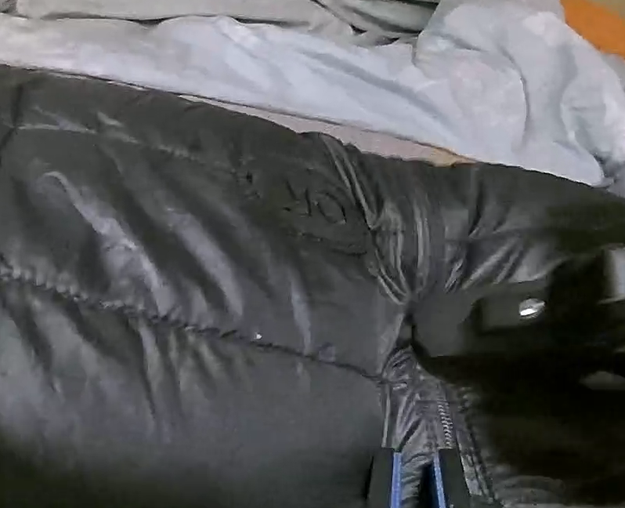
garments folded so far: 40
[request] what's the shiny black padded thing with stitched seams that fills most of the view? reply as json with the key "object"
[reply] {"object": "jacket"}
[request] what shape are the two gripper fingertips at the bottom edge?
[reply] narrow upright rectangles
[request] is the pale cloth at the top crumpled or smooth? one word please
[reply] crumpled
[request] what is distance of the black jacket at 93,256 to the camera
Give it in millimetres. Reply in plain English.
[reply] The camera is 109 millimeters from the black jacket at 93,256.
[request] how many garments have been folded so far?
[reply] 40 garments have been folded so far.
